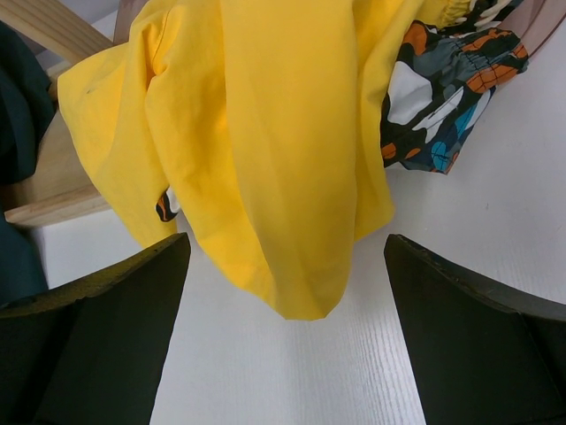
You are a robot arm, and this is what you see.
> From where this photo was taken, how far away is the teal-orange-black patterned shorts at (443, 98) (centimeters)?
Its depth is about 19.6 cm.
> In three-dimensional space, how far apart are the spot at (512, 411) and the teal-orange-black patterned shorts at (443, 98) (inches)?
About 6.7 in, straight-line.
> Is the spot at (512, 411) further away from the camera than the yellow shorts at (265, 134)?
No.
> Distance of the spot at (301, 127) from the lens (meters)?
I'd say 0.200 m.
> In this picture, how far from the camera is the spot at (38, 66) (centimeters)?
It's about 61.0 cm away.
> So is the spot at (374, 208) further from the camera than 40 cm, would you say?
No.
